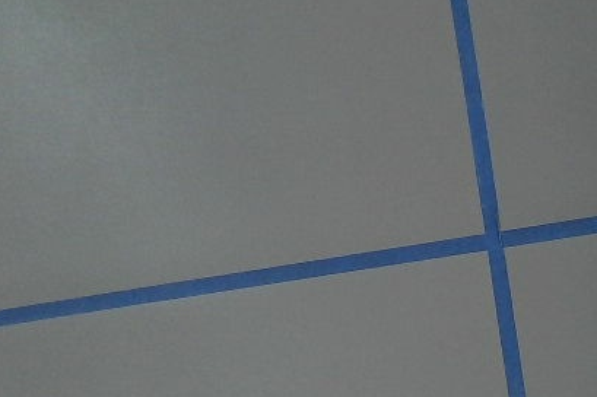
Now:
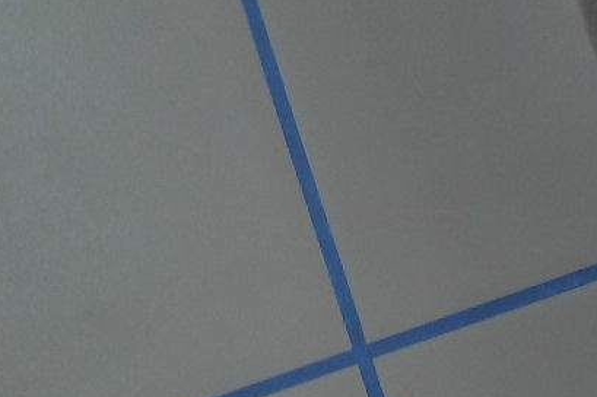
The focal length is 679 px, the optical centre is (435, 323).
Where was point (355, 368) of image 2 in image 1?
[484, 254]
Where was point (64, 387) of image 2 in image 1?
[179, 221]
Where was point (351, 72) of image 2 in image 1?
out of view
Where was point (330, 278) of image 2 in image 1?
[475, 156]
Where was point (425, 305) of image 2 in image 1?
[569, 202]
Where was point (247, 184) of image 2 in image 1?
[404, 42]
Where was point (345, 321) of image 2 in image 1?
[482, 204]
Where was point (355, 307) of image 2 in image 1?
[496, 191]
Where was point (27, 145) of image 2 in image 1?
out of view
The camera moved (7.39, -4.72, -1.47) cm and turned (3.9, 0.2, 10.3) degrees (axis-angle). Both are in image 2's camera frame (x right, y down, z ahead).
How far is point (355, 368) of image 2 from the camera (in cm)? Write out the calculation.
In image 1: (484, 254)
Lens distortion: small
With the camera's turn undone = (484, 254) rotated by (-3.9, -0.2, -10.3) degrees = (472, 293)
Disparity in x = 472 − 355 = 117 px
Pixels from centre = 472 − 435 = 37 px
Depth = (focal length × move right − pixels from centre × move ahead) ÷ disparity = (679 × 7.39 − 37 × (-1.47)) ÷ 117 = (5017.81 − (-54.39)) ÷ 117 = 5072.2 ÷ 117 = 43.4 cm
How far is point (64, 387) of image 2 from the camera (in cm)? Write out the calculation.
In image 1: (179, 221)
Lens distortion: small
With the camera's turn undone = (179, 221) rotated by (-3.9, -0.2, -10.3) degrees = (168, 315)
Disparity in x = 168 − 64 = 104 px
Pixels from centre = 168 − 435 = -267 px
Depth = (focal length × move right − pixels from centre × move ahead) ÷ disparity = (679 × 7.39 − (-267) × (-1.47)) ÷ 104 = (5017.81 − 392.49) ÷ 104 = 4625.32 ÷ 104 = 44.5 cm
